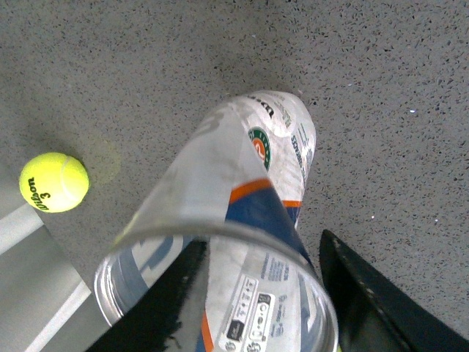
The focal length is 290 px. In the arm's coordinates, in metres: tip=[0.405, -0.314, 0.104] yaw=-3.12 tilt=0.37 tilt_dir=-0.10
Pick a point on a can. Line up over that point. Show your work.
Can: at (230, 192)
Where the gripper would land: (319, 116)
Offset right in the image ≈ -0.013 m
Offset up in the image ≈ 0.015 m (measured in the arm's xy plane; from this camera angle, the point appears below the landing spot)
Image right, in the arm's axes = (cos(yaw), sin(yaw)) = (cos(-3.12), sin(-3.12)) = (-1.000, -0.022)
Image up, in the arm's axes = (-sin(yaw), cos(yaw)) = (0.022, -1.000)
Move = offset right * image right + offset up * image up = -0.013 * (-1.000, -0.022) + 0.015 * (0.022, -1.000) = (0.013, -0.015) m
Goal = tip + move = (0.405, -0.314) + (0.013, -0.015) = (0.418, -0.329) m
Distance to move = sqrt(0.013^2 + (-0.015)^2) = 0.01985 m
Lined up before the move (within 0.02 m)? 0.01985 < 0.02, so yes
